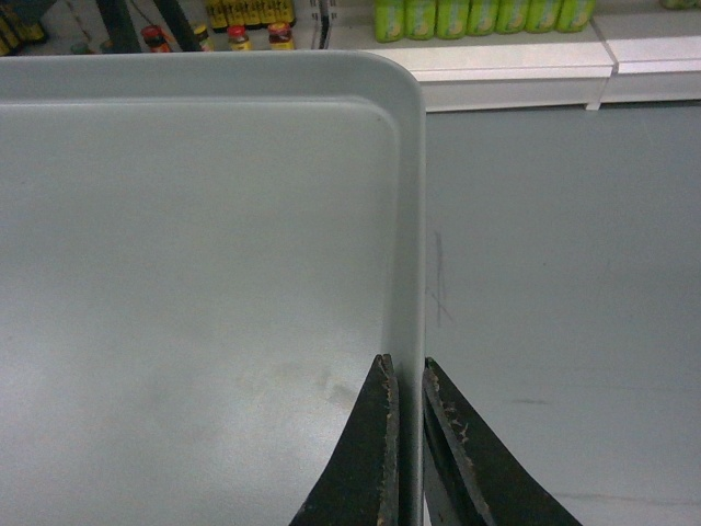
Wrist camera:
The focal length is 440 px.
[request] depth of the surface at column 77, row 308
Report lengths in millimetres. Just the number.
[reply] 125
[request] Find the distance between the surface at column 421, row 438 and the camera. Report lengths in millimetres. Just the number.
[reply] 89
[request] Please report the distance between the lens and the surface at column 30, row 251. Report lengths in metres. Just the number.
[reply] 0.137
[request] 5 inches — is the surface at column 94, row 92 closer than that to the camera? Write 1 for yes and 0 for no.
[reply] 0
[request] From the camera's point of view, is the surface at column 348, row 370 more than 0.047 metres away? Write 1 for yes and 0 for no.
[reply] 1
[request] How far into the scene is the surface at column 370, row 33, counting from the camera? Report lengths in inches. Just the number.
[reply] 58.6
